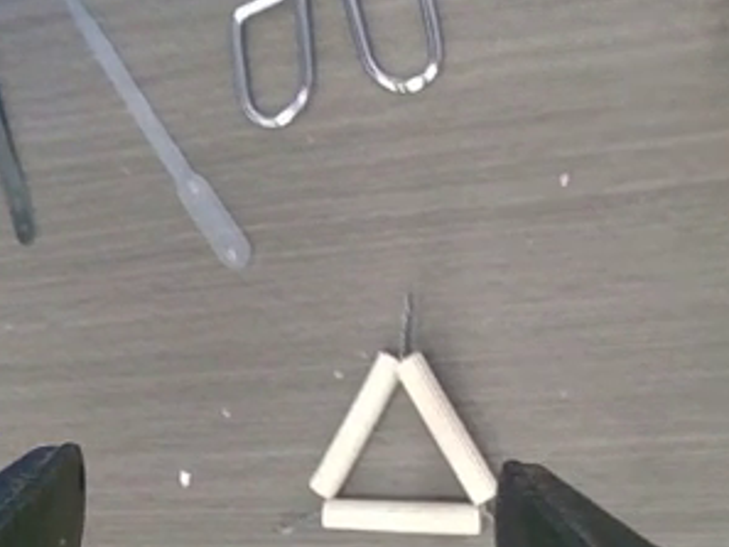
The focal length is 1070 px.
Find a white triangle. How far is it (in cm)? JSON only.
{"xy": [393, 371], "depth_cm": 37.1}
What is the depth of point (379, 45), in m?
0.384
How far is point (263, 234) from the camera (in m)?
0.394
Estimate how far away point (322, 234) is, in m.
0.387
